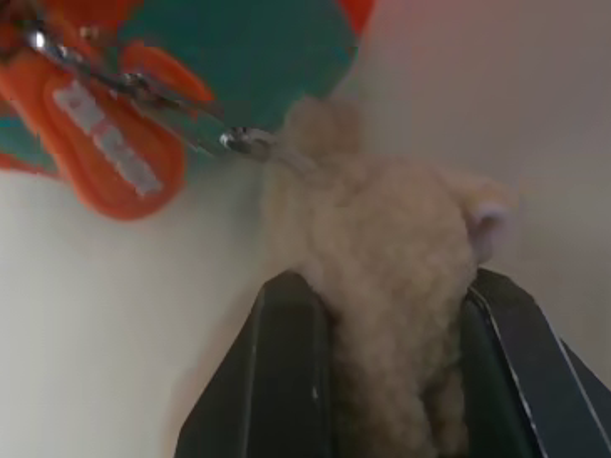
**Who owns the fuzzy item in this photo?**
I can't tell who owns it from the photo.

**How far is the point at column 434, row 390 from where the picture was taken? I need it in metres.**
0.079

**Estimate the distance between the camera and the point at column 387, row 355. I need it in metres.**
0.077

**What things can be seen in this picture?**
There is a fuzzy tan plush toy, a metal clasp or chain, an orange and green object, a pale surface and two dark gripper fingers.

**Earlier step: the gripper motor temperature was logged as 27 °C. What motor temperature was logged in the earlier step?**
27 °C

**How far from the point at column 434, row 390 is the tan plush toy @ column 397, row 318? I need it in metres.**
0.010

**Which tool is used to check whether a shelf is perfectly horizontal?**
A spirit level

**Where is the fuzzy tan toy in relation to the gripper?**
The fuzzy tan toy is between the gripper's two dark fingers.

